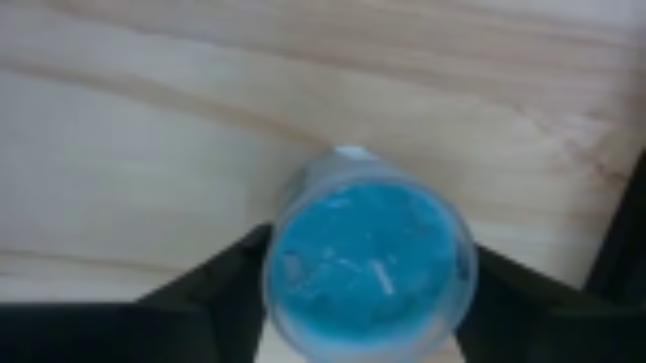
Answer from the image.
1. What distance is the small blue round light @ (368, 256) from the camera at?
roughly 0.078 meters
